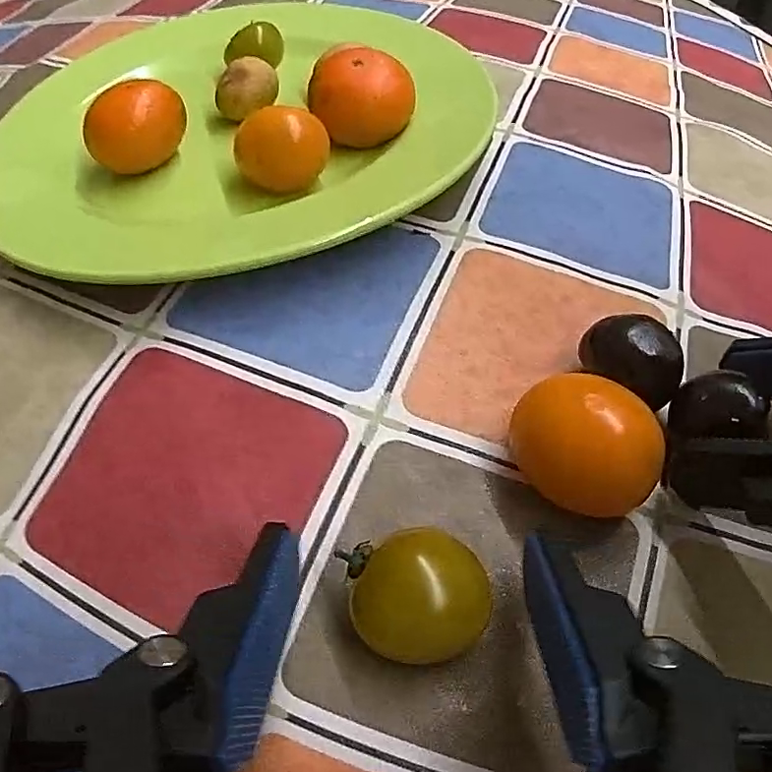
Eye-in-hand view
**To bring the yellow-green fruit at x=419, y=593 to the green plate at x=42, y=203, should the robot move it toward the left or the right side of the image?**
left

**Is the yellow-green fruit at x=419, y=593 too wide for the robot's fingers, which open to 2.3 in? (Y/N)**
N

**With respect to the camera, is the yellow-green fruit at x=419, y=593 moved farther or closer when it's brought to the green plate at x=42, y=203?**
farther

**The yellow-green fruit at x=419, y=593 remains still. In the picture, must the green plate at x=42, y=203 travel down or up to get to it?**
down

